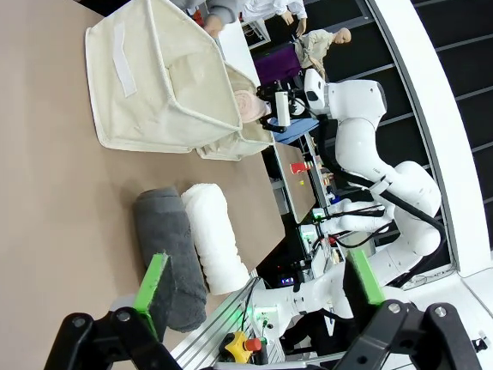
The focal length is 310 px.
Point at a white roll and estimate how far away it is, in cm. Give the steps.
Location: (225, 271)
Edge pixels: (198, 184), (231, 291)
Span in the image = √((231 − 198)² + (291 − 184)²) = 112 px
True span ≈ 20.7 cm
Depth = focal length × true span / span in the image = 310 × 20.7 / 112 = 57.3 cm
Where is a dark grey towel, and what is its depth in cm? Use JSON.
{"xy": [163, 227], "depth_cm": 40.6}
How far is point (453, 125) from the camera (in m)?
3.77
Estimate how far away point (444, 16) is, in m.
3.65
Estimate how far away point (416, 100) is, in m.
3.99
